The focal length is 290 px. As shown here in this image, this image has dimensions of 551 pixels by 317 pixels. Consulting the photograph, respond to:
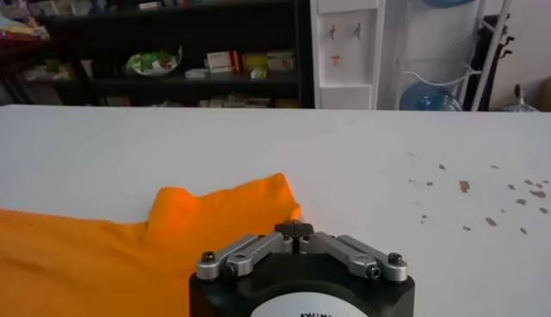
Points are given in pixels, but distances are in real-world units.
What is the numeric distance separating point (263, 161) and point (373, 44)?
1075 millimetres

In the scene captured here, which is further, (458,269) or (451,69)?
(451,69)

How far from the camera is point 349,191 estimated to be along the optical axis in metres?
0.282

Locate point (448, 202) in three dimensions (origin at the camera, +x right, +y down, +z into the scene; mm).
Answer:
(153, 37, 256)

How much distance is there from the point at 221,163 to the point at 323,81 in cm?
110.7

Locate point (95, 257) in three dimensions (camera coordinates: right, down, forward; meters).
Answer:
(-0.162, 0.085, 0.251)

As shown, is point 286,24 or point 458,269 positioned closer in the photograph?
point 458,269

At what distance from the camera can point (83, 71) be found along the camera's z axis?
1698mm

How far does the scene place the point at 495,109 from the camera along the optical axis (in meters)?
1.484

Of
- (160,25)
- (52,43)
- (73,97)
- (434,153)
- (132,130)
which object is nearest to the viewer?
(434,153)

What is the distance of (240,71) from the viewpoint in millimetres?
1673

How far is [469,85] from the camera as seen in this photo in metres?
1.367

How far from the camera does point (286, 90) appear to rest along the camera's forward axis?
1741 mm

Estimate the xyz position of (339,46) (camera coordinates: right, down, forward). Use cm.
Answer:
(26.7, -50.5, 124.5)

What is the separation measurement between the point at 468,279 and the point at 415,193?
0.089 m

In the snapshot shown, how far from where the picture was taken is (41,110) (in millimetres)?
571

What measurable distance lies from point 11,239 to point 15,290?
0.249 ft

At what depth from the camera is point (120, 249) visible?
0.255 m

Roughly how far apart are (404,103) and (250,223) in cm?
147.7

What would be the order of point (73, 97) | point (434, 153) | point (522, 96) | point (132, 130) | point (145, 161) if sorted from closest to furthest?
point (434, 153) < point (145, 161) < point (132, 130) < point (522, 96) < point (73, 97)

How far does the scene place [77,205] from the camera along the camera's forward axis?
315mm

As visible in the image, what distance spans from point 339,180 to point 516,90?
5.010 ft
